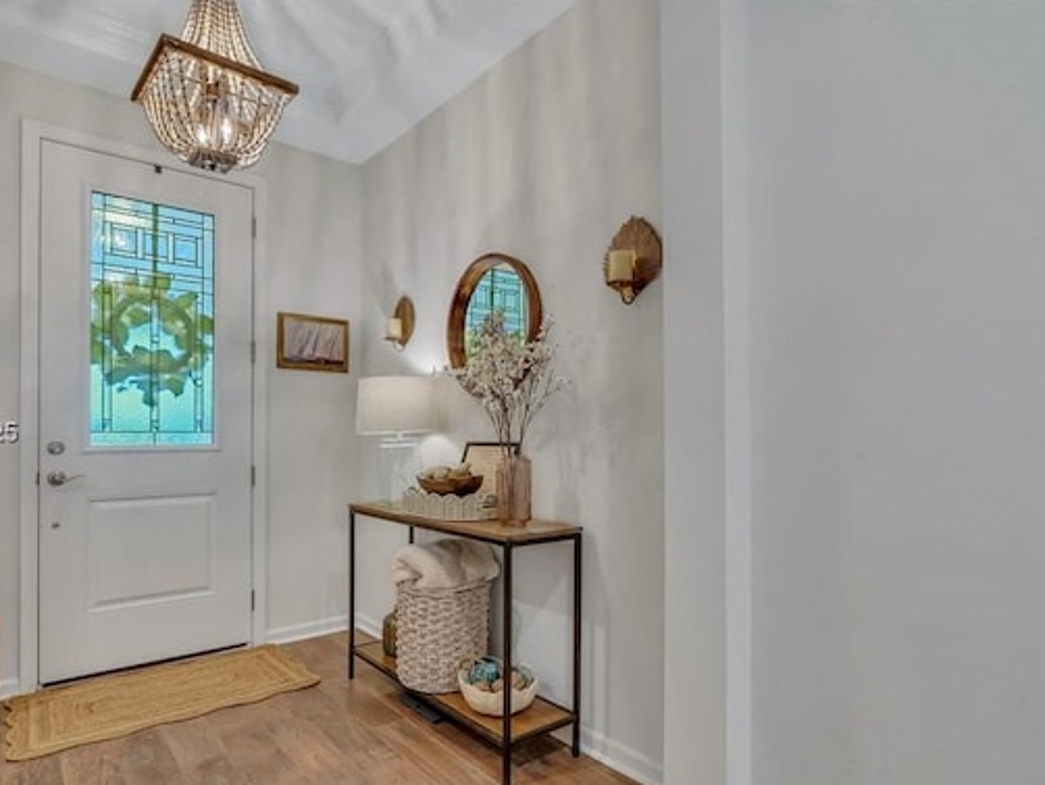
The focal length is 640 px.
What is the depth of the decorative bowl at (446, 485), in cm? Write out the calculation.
Opposite edges: (418, 483), (482, 483)
Physical size: about 25.5 cm
Size in pixels = 482 - 418 = 64 px
Depth = focal length * physical size / size in pixels = 640 * 25.5 / 64 = 255.0 cm
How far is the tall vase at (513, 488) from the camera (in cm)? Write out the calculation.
Opposite edges: (514, 453), (512, 525)
Physical size: about 26.3 cm
Size in pixels = sqrt((514 - 512)^2 + (525 - 453)^2) = 72 px
Depth = focal length * physical size / size in pixels = 640 * 26.3 / 72 = 233.8 cm
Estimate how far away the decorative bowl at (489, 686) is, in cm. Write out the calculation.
Opposite edges: (457, 684), (537, 684)
Physical size: about 28.9 cm
Size in pixels = 537 - 457 = 80 px
Depth = focal length * physical size / size in pixels = 640 * 28.9 / 80 = 231.2 cm
